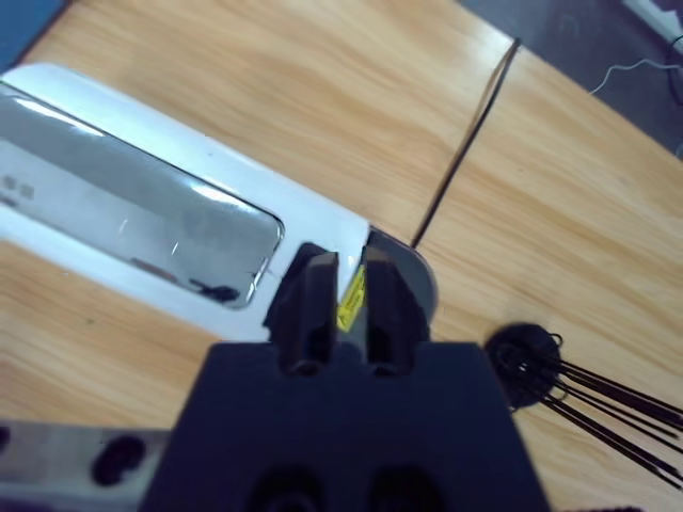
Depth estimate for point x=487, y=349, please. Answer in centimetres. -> Approximately 40.1 cm
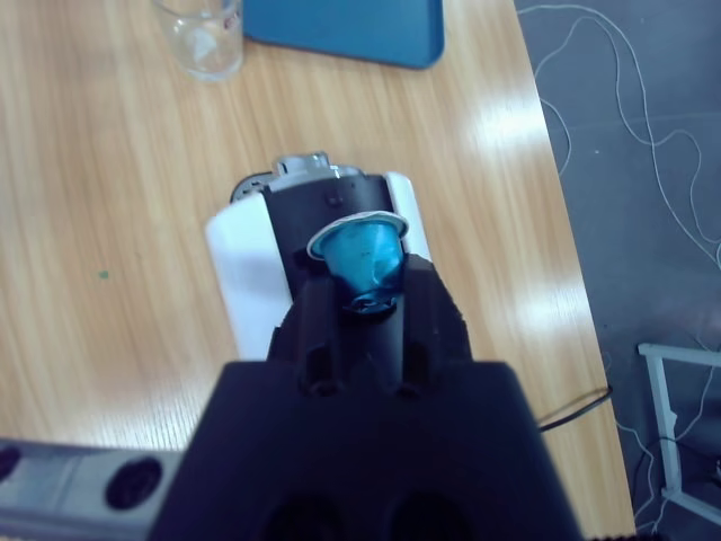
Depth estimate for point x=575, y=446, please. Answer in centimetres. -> Approximately 43.1 cm
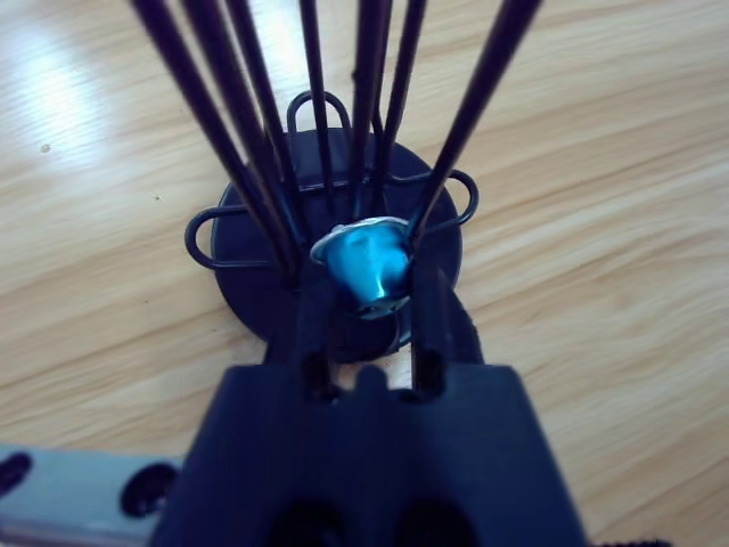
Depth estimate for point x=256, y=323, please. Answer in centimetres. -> Approximately 14.0 cm
